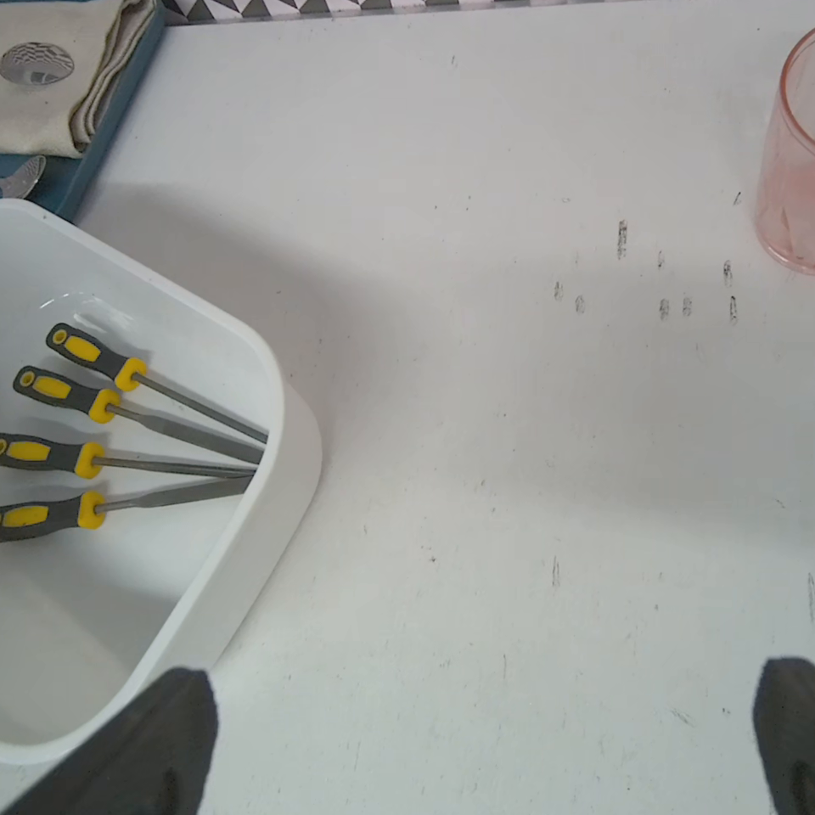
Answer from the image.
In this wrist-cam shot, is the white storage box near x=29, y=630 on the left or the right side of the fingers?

left

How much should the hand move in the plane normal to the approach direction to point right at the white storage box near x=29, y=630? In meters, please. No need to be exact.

0.20 meters to the left, then 0.14 meters down

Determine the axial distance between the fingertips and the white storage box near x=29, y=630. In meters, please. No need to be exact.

about 0.12 meters

